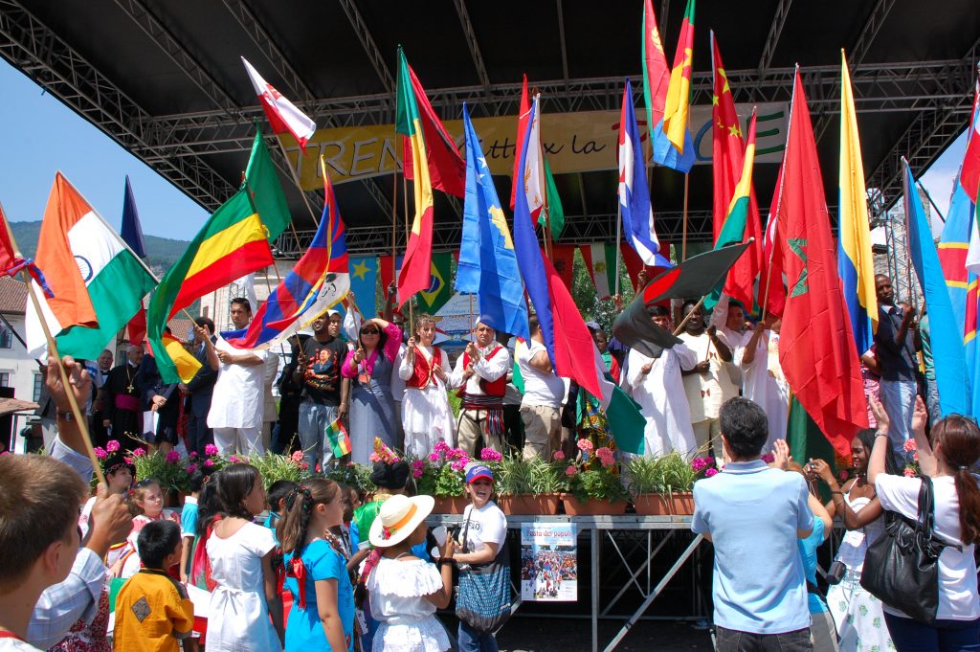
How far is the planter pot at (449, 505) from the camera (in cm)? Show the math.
Edge pixels: (435, 501), (468, 503)
Real size ~ 25.1 cm
Size in the image = sqrt((468 - 435)**2 + (503 - 501)**2) = 33 px
Focal length ~ 840 px
Distance from the camera = focal length * real size / size in the image = 840 * 25.1 / 33 = 638.9 cm
